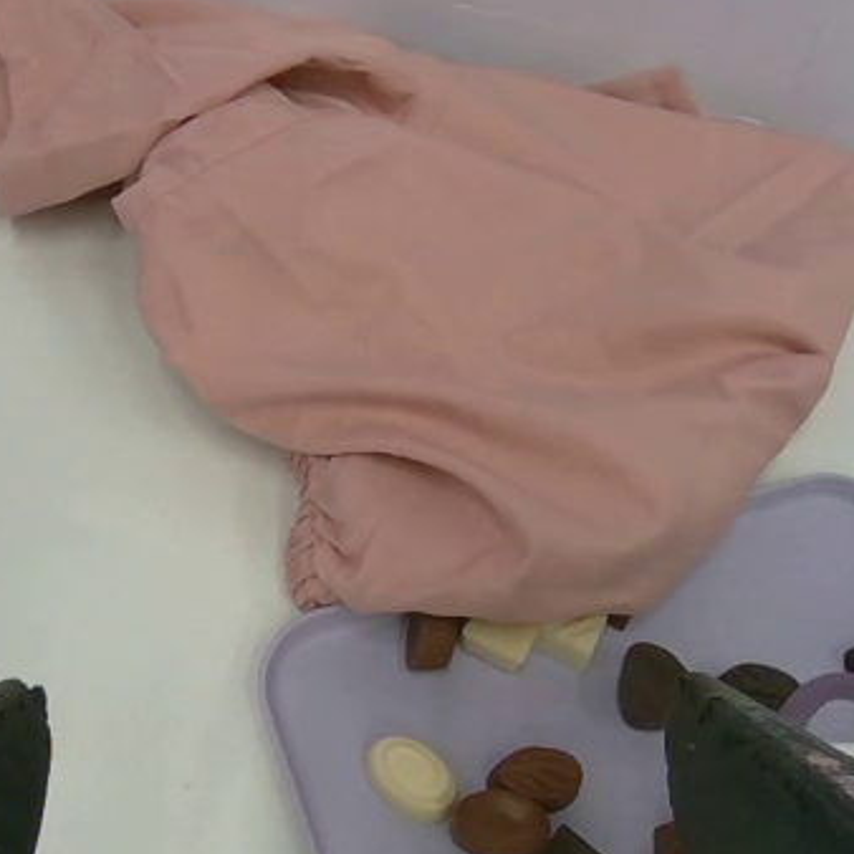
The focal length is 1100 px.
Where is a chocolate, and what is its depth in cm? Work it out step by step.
Position in the image: (501, 824)
Opposite edges: (451, 824), (552, 824)
Apparent span = 552 - 451 = 101 px
True span ≈ 3.7 cm
Distance = focal length × true span / apparent span = 1100 × 3.7 / 101 = 40.3 cm
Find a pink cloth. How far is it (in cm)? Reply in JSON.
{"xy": [468, 281], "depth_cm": 48.2}
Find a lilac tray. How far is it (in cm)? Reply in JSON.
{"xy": [784, 584], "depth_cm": 48.2}
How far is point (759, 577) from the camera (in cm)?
48.3
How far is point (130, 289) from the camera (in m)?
0.531
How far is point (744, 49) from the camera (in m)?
0.590
